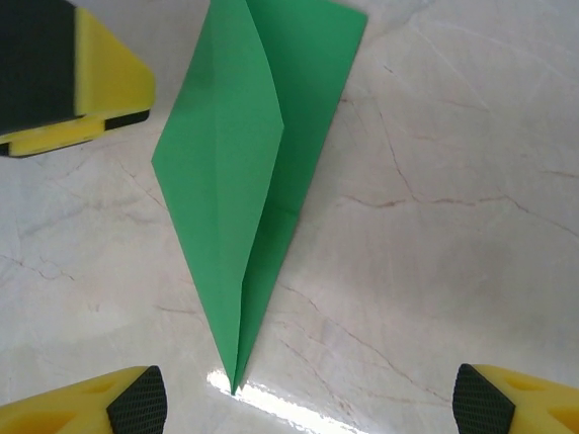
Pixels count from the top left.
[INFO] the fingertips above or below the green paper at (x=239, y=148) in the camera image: below
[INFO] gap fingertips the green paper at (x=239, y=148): 13.8 cm
